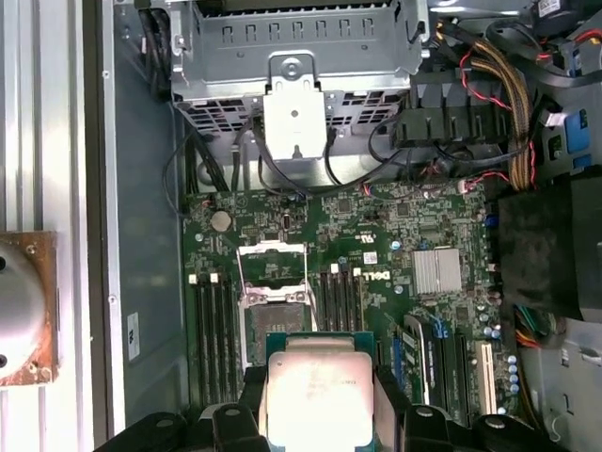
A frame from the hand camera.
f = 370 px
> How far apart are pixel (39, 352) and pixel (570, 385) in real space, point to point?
49.7cm
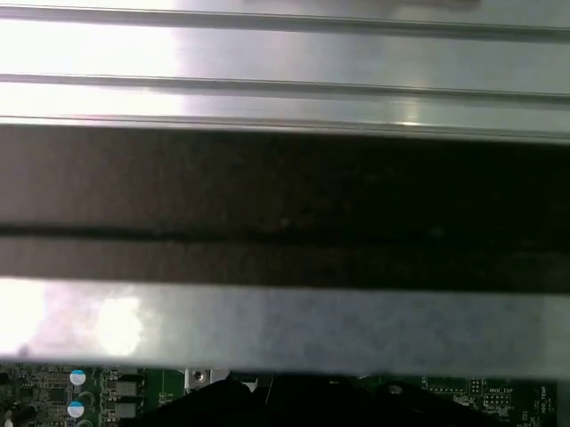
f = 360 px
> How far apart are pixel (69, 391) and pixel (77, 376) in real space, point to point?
1.7cm
